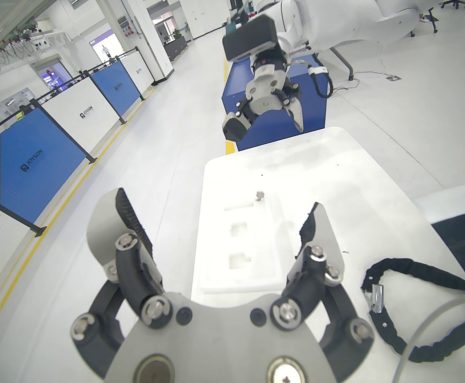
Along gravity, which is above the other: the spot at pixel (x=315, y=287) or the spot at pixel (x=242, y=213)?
The spot at pixel (x=315, y=287)
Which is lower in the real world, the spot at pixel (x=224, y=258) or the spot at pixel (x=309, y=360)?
The spot at pixel (x=224, y=258)
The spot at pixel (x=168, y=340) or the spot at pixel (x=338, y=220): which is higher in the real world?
The spot at pixel (x=168, y=340)
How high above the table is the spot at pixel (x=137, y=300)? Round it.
Approx. 15 inches
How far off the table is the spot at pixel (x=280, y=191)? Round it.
Approx. 0 inches
